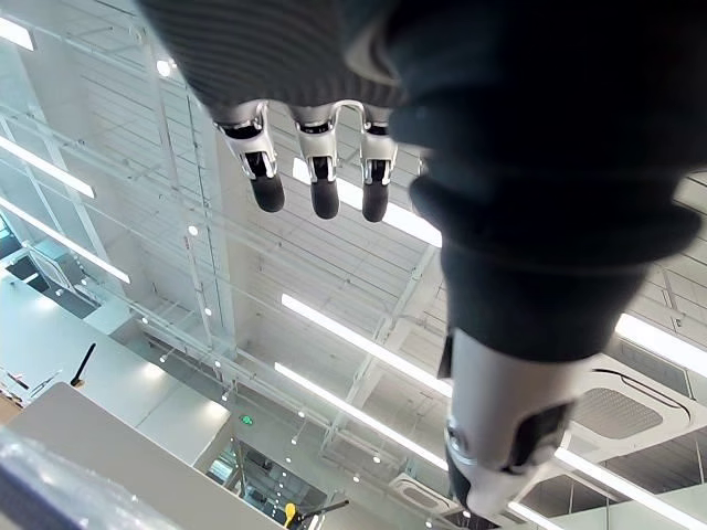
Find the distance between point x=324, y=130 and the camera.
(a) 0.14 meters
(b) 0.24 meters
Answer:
a
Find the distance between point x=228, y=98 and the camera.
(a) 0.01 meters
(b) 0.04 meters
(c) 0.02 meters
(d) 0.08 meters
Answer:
d
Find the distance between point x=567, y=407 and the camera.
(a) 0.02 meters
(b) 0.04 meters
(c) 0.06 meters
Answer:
c
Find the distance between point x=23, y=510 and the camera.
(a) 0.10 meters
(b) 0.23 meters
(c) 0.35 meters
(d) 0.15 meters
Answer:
a
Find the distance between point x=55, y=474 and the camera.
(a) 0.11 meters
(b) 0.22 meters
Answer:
a
